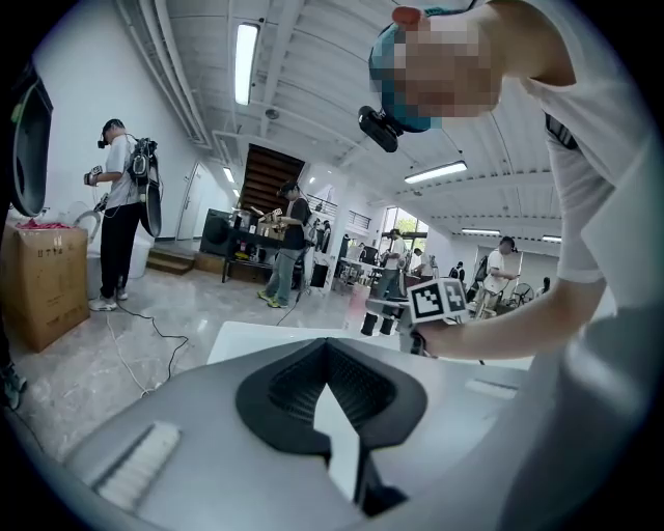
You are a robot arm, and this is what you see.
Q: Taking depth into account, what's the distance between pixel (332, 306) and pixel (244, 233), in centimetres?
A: 186 centimetres
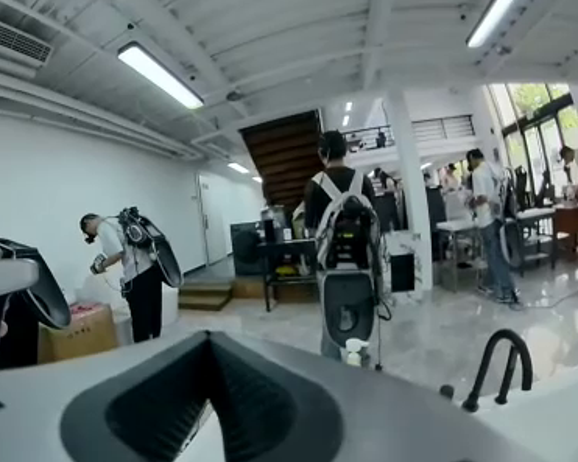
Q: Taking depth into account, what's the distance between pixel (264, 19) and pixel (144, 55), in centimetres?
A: 112 centimetres
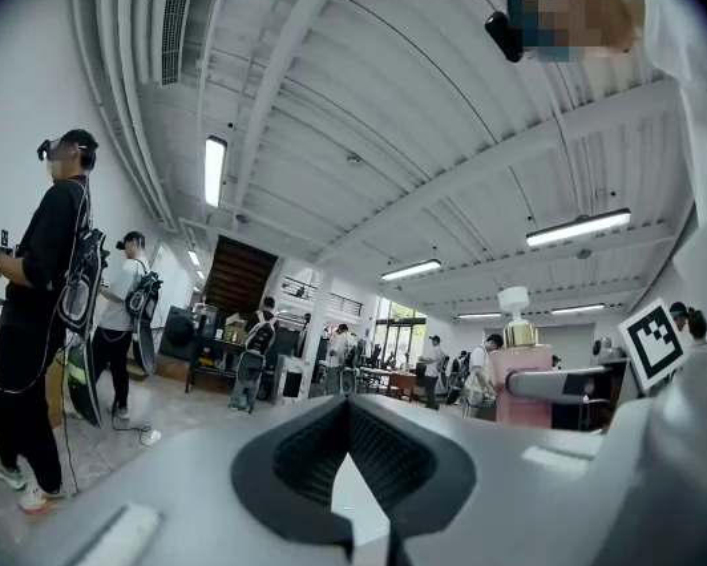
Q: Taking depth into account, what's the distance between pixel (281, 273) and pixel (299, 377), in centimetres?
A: 222 centimetres
